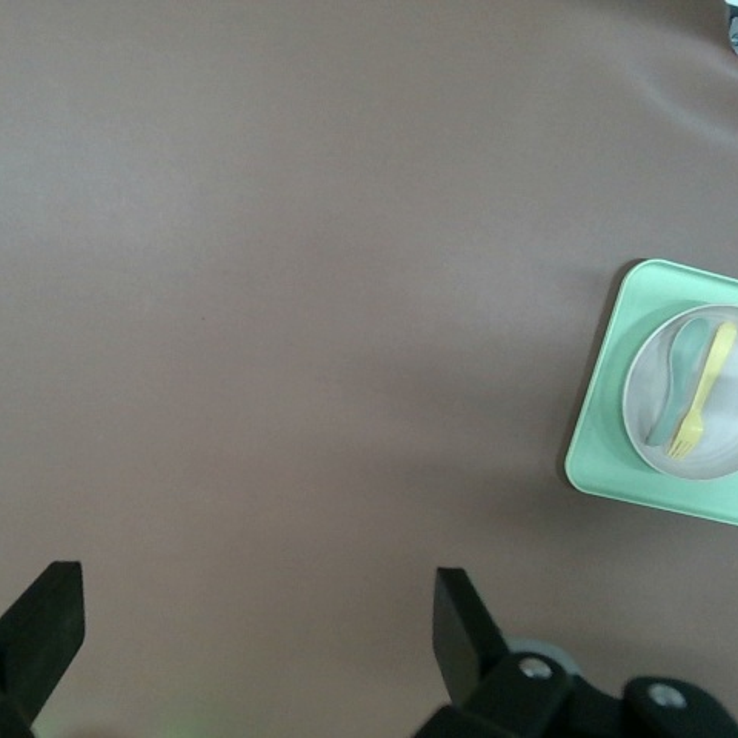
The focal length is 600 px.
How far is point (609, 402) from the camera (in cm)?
65.6
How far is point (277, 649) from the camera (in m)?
0.687
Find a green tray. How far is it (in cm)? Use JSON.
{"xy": [605, 468], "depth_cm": 67.0}
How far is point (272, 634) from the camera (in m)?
0.683
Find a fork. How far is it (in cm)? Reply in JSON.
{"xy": [686, 438], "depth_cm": 65.6}
